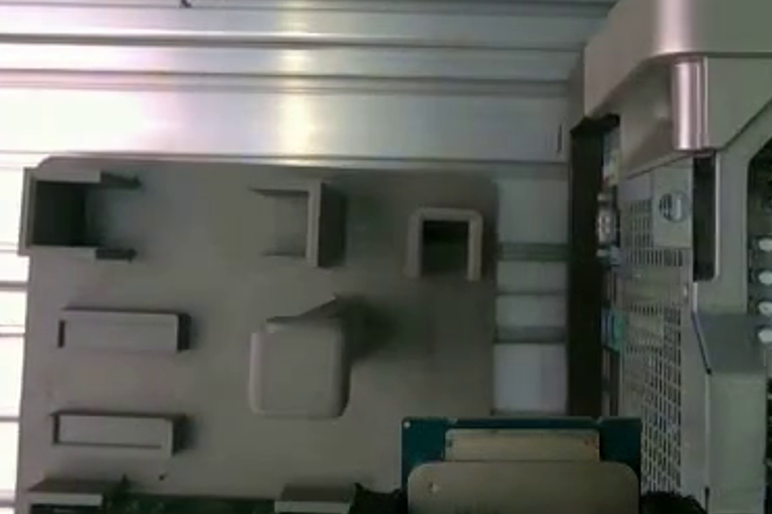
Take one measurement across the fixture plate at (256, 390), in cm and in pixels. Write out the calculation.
Real size ≈ 21.8 cm
Edge pixels: (21, 379), (491, 399)
Size in the image = √((491 - 21)² + (399 - 379)²) = 470 px
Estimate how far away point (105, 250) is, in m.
0.35
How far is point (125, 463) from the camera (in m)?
0.38
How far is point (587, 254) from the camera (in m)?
0.38
